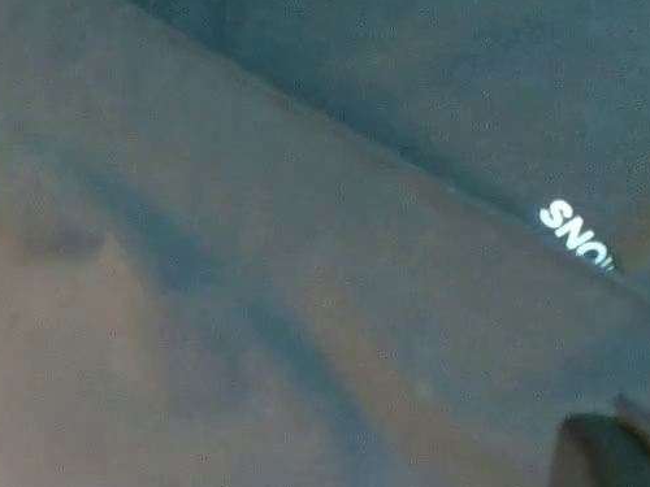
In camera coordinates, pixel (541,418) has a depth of 13.5 in.
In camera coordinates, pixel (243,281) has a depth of 14.6 in.
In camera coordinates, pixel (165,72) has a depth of 15.3 in.
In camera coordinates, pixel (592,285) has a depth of 14.0 in.
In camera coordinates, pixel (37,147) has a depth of 14.9 in.
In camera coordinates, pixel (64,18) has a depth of 15.2 in.
